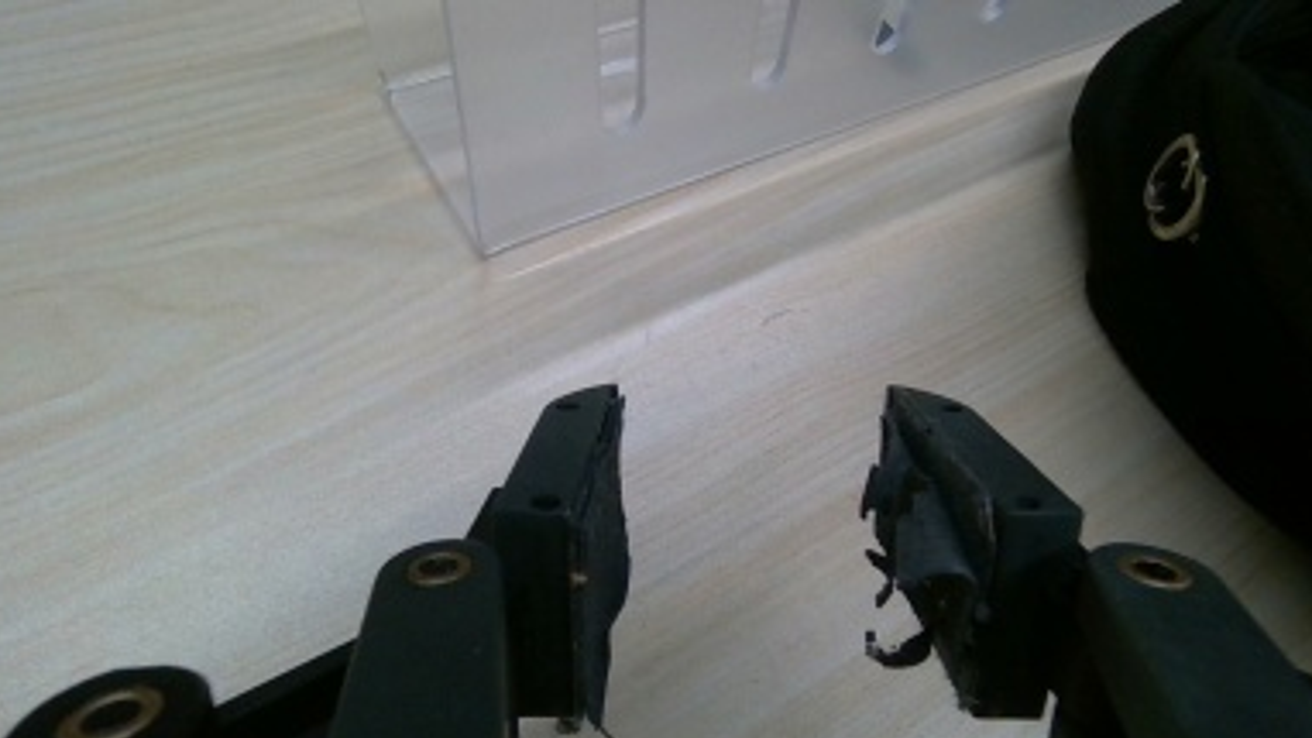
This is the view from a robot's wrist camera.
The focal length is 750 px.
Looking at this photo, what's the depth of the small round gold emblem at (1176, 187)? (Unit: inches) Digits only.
6.4
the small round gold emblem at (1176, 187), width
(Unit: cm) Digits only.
1.3
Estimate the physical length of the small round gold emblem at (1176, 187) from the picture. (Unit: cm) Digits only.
2.3
